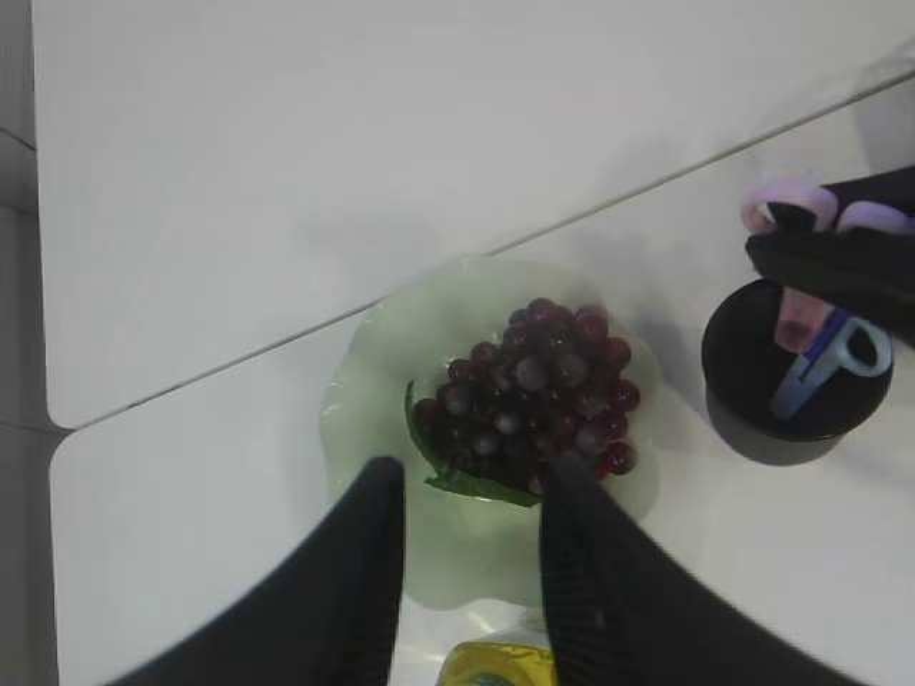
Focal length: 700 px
From the tips of the fingers, how far forward along the approach axis is the pen holder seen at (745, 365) (mm)? around 234 mm
How far left or right should I steer the arm to line up with the pen holder (mm)? right: 145 mm
The pink scissors - right of the hand or not? Write 1 for yes and 0 for no. 1
Tell me the along-axis distance from the gripper's tips to the pink scissors. Use mm. around 216 mm
